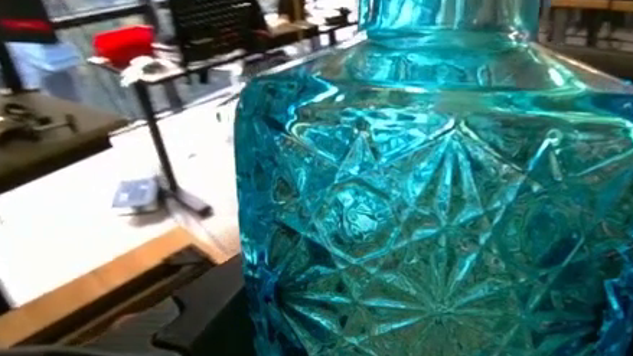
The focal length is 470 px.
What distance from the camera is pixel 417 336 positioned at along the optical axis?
72mm

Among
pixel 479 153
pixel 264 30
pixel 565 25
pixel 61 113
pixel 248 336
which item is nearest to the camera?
pixel 479 153

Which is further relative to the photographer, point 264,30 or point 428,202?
point 264,30

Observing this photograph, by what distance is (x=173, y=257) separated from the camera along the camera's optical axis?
0.835 meters

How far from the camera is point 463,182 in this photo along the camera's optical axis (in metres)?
0.065

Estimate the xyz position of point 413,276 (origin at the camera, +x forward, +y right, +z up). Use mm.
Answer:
(70, 15, -15)

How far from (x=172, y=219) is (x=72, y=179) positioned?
40.24 inches

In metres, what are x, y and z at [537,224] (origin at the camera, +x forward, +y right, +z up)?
(0.065, 0.032, -0.007)

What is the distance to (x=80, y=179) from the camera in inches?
127.53

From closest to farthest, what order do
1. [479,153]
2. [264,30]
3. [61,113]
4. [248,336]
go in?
1. [479,153]
2. [248,336]
3. [61,113]
4. [264,30]

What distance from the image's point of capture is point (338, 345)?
76 mm

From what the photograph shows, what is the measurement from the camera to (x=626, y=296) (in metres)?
0.065

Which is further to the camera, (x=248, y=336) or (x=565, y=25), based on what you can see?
(x=565, y=25)

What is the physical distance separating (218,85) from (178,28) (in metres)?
1.822

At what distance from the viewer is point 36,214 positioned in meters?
2.887

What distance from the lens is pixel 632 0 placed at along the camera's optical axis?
7.443 ft

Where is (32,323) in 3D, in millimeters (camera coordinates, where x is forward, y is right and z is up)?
(752, -418, -216)

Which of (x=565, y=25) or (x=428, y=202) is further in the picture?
(x=565, y=25)

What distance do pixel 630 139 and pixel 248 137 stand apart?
2.25 inches

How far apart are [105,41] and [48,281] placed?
4.148ft

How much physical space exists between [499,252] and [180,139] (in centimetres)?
375.4

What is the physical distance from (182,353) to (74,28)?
3942 millimetres

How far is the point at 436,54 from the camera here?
7.5 centimetres
